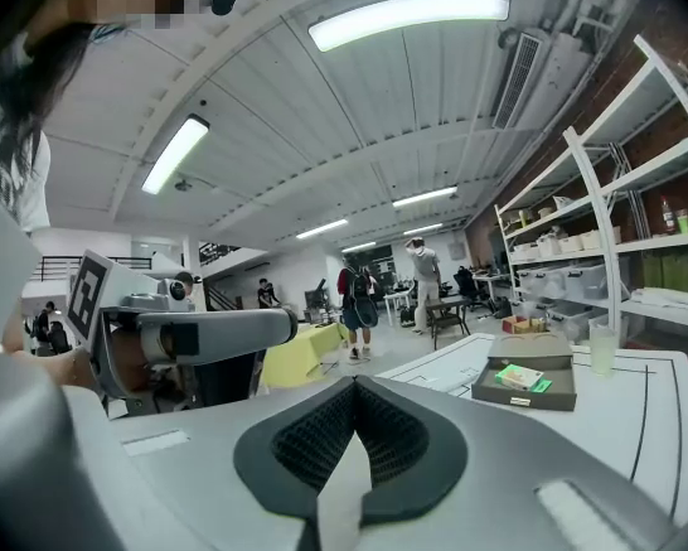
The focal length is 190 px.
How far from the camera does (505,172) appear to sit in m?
2.74

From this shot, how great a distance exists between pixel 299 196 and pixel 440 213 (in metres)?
4.29

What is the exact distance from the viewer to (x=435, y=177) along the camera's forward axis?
10.703 ft

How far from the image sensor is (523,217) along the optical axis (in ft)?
6.34

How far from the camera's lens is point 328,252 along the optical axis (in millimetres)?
5537

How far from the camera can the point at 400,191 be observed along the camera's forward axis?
3692mm

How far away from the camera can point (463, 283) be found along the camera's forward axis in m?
4.53

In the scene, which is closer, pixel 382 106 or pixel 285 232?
pixel 382 106

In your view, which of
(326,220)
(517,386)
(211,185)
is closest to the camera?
(517,386)

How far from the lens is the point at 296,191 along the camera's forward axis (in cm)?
278.5

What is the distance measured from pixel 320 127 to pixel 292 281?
14.191 feet

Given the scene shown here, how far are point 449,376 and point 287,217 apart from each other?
4.10 meters

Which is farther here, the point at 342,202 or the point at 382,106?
the point at 342,202

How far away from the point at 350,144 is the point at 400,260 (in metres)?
3.85

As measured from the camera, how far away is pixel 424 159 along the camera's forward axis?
2669 millimetres

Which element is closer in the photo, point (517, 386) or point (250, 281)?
point (517, 386)

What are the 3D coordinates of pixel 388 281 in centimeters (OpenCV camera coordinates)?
(133.0, 18.8, 556.6)

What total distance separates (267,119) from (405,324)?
429.2 centimetres

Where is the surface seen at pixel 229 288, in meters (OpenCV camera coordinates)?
(-3.887, 0.413, 5.996)

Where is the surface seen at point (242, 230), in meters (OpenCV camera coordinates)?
(-2.277, -1.021, 3.978)

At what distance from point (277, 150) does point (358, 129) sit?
1.01 m

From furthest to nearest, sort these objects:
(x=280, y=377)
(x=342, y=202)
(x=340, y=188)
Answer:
(x=342, y=202) → (x=340, y=188) → (x=280, y=377)

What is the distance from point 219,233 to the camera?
3.70 metres
